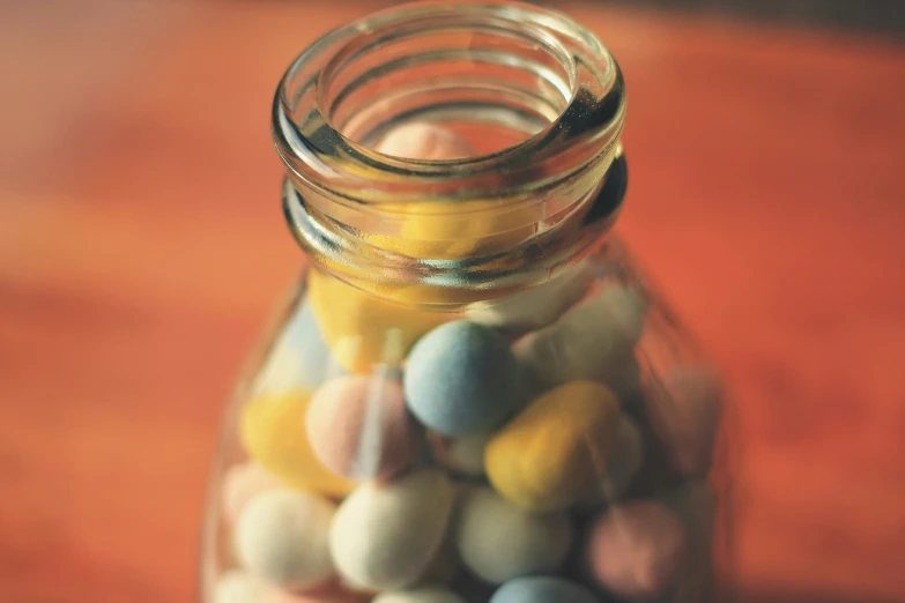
(1) In the real world, how wide is the blue candy at (462,379)? Tell me briefly.
Solution: About 1.3 cm.
(2) How long is the jar opening at (451,80), measured along its longest visible side? Tell me briefly.
Solution: Probably 3.2 cm.
(3) I'd like the distance from the camera to the blue candy at (462,379). Tell me briefly.
Solution: Maybe 15.2 cm.
(4) How much distance separates the camera from the jar opening at (451,80)? Tell me briefly.
Solution: The depth is 17.5 cm.
